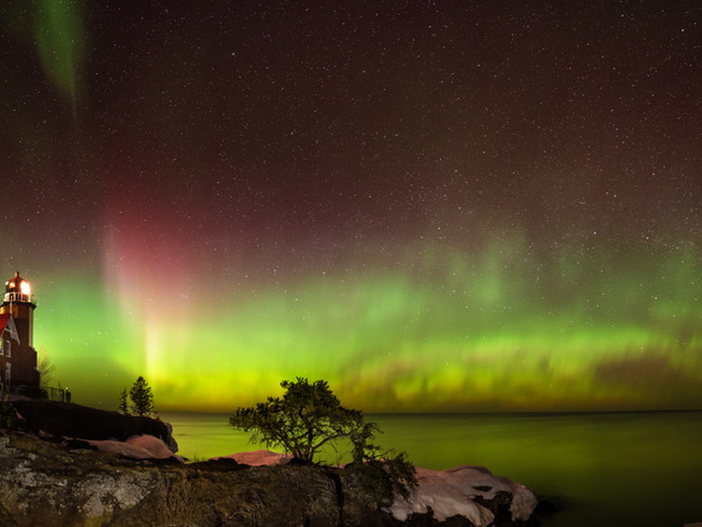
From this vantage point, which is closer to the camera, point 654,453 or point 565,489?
point 565,489

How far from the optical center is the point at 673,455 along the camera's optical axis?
68.8 metres

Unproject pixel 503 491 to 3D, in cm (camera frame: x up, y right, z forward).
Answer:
(-1149, 763, 3197)

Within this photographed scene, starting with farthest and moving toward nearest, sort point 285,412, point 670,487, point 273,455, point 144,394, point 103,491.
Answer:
point 144,394 > point 670,487 > point 273,455 > point 285,412 > point 103,491

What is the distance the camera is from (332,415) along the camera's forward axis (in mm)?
29858

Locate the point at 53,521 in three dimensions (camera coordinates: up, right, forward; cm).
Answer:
(-955, -1103, 2250)

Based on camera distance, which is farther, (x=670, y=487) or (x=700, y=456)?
(x=700, y=456)

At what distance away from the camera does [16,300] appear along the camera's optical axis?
5208 centimetres

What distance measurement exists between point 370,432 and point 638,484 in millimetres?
29741

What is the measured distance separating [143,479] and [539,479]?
36501 mm

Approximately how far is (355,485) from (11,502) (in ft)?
44.4

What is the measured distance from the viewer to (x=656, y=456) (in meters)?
67.9

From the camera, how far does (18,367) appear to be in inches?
1952

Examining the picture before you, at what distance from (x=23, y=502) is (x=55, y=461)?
2030 millimetres

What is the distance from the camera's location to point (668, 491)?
45.7 metres

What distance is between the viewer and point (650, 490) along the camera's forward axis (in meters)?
46.2

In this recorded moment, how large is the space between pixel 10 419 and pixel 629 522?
32978 mm

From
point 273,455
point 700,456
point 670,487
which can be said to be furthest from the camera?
point 700,456

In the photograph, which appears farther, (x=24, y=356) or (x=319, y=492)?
(x=24, y=356)

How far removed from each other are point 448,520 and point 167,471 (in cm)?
1222

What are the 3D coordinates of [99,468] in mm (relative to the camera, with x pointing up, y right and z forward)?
(-8184, -10069, 24357)

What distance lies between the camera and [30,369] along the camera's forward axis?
51.6 meters

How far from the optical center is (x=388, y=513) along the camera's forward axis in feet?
86.5
